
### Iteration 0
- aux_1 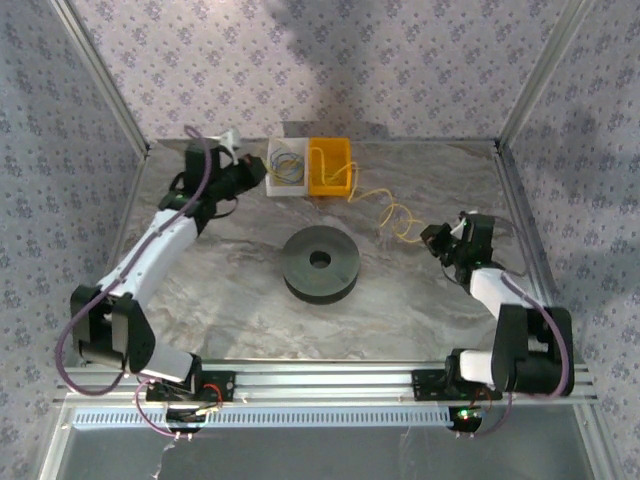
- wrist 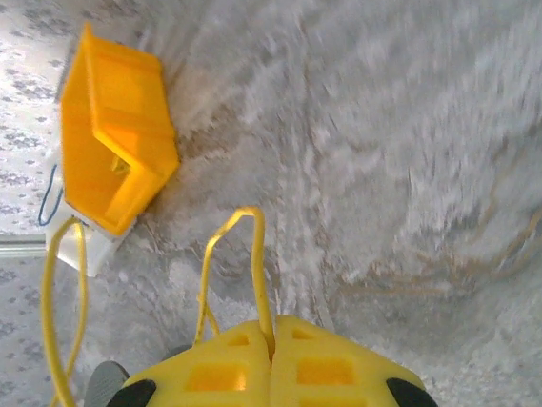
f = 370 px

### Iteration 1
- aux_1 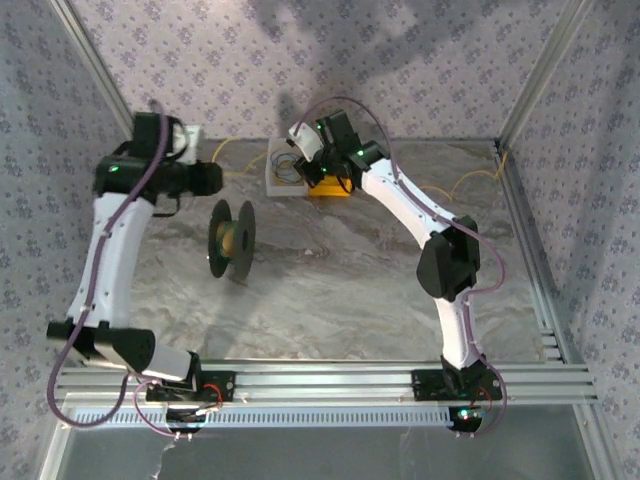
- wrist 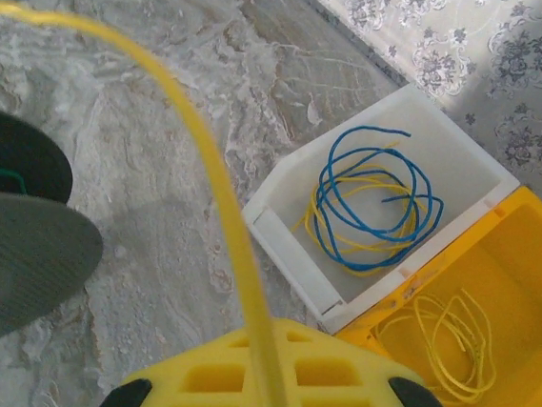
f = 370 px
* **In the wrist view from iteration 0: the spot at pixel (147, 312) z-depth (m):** 0.401
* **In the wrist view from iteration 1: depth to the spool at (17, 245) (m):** 0.206
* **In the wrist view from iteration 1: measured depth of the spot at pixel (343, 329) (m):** 0.270
